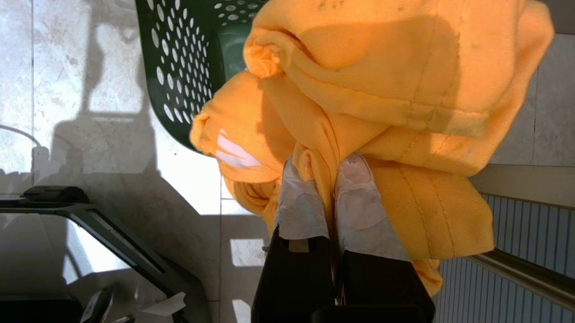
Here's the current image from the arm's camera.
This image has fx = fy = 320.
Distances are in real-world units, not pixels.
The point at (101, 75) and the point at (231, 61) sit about 23.3cm from each other.
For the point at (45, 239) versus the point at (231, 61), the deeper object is the point at (231, 61).
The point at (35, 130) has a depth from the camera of 56.5cm.
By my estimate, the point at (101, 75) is 57.2cm from the camera.
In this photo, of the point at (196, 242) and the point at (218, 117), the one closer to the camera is the point at (218, 117).
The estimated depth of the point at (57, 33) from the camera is 56.4cm.
